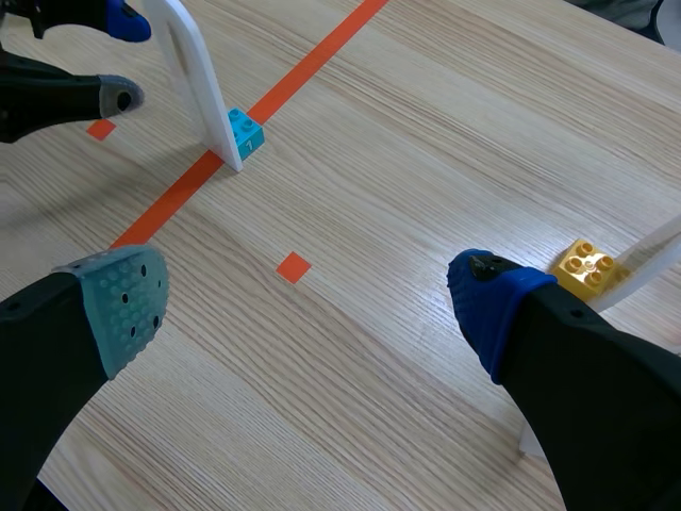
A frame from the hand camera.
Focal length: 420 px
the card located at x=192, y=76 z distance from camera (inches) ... 10
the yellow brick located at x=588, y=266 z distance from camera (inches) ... 12
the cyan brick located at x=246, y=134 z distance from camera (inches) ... 13
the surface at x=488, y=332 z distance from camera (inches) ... 4
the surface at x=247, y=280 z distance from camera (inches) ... 12
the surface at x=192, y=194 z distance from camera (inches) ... 13
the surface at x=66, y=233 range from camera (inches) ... 13
